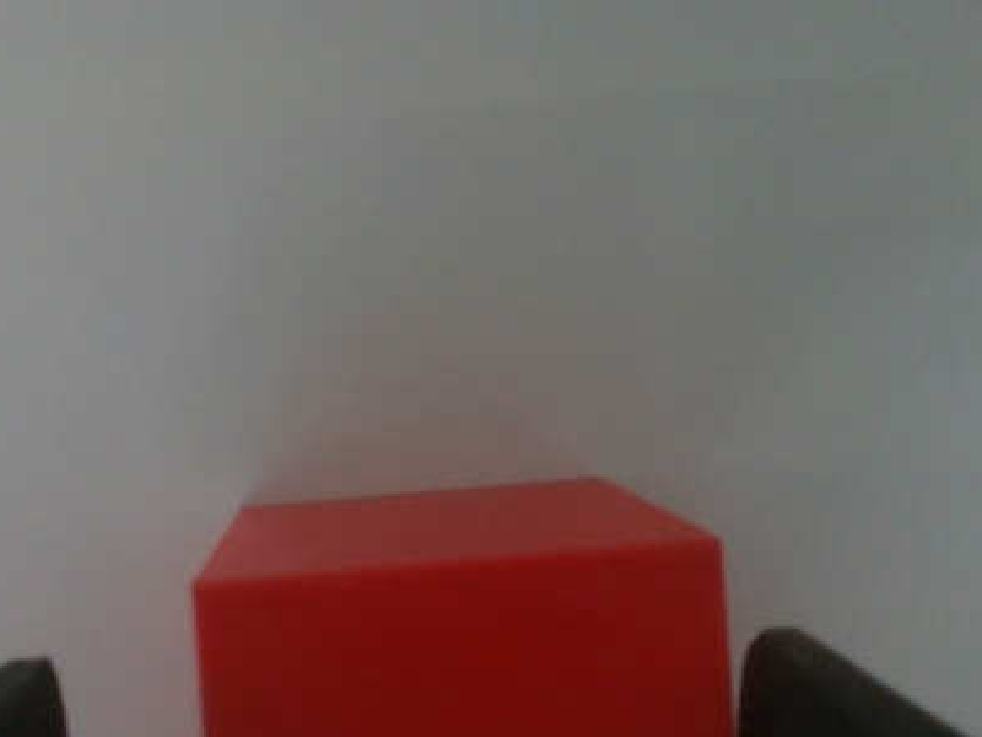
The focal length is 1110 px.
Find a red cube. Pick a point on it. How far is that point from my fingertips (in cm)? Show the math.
Where the fingertips would meet: at (416, 732), depth ≈ 11.9 cm
Red cube: at (465, 647), depth ≈ 11.3 cm
Forward = object depth - fingertip depth = 11.3 - 11.9 = -0.6 cm
Right of the fingertips ≈ 0.5 cm
Down from the fingertips ≈ -1.0 cm
Total distance = sqrt(forward^2 + right^2 + down^2) = sqrt((-0.6)^2 + 0.5^2 + (-1.0)^2) = 1.3 cm
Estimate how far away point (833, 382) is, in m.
0.171
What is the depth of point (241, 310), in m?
0.166
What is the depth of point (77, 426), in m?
0.166
